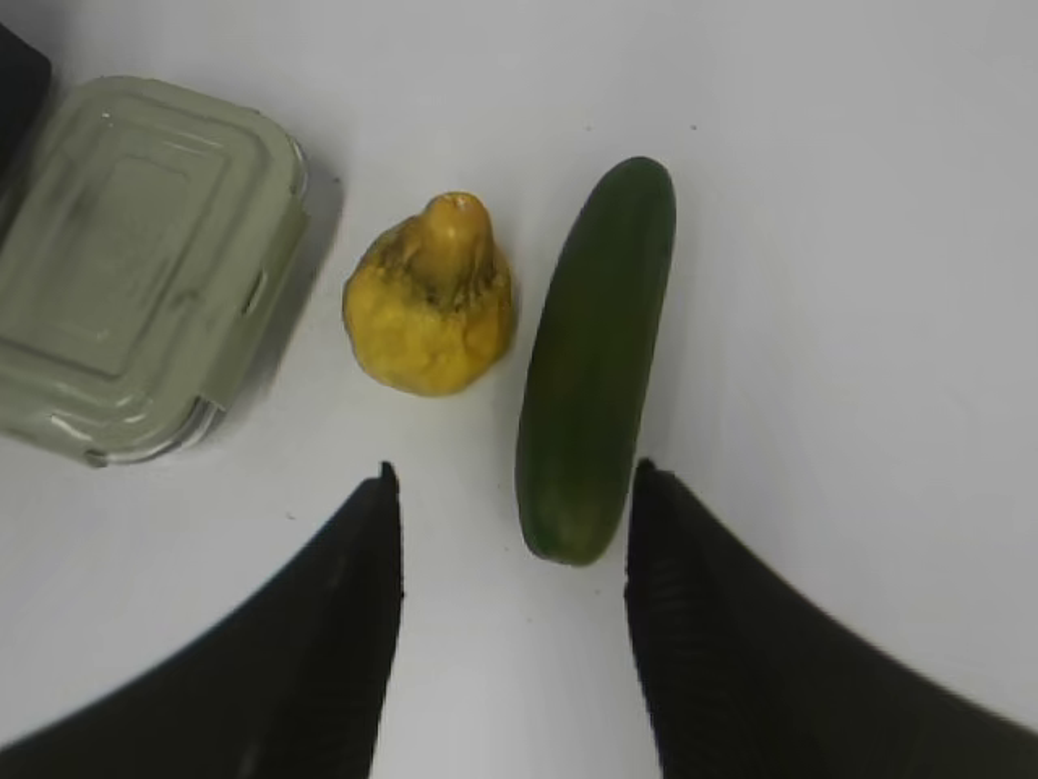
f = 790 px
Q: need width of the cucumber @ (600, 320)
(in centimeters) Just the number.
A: 4.7
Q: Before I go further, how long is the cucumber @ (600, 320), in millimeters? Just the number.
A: 174
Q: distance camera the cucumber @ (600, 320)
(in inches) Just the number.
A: 12.4
